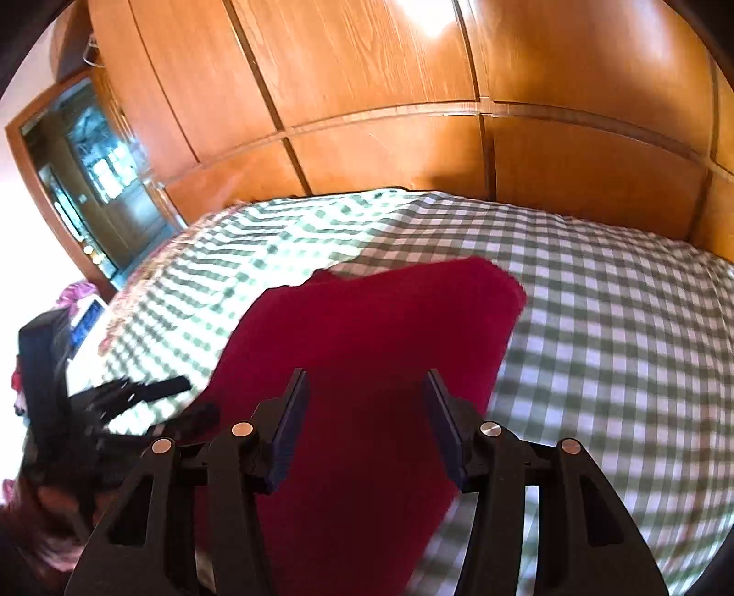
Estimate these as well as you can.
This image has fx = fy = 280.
real distance the spot at pixel column 349, row 554 to the spot at pixel column 593, row 354 = 227 mm
sensor-to-spot at pixel column 349, row 554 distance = 104 mm
spatial distance the spot at pixel column 542, row 156 to the spot at pixel column 136, row 253 = 2983 mm
distance from camera to the spot at pixel column 136, row 253 = 2018 mm
estimated depth of the spot at pixel column 593, row 354 = 180 mm
the spot at pixel column 414, row 66–the spot at pixel column 548, row 292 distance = 370 mm
depth of the spot at pixel column 414, row 66 = 308 mm
the spot at pixel column 548, row 292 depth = 230 mm
